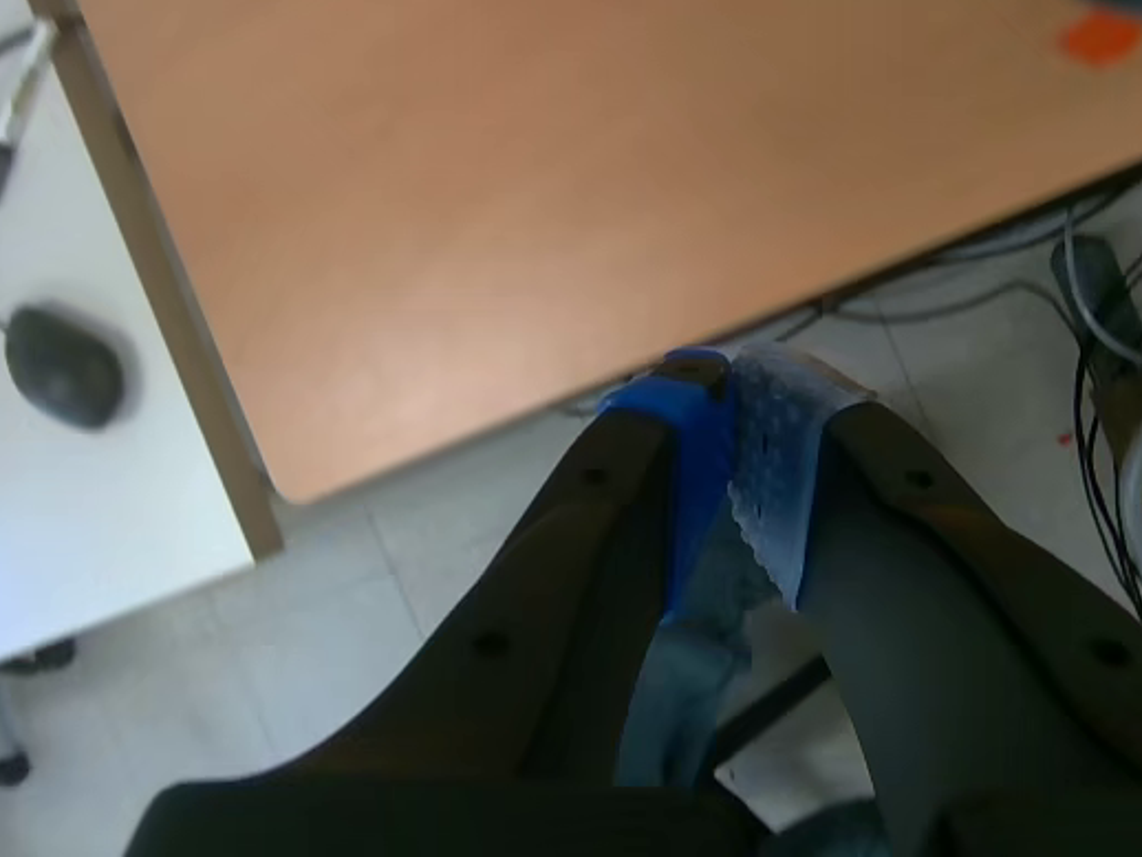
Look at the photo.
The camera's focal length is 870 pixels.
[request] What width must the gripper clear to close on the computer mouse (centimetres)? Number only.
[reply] 5.6
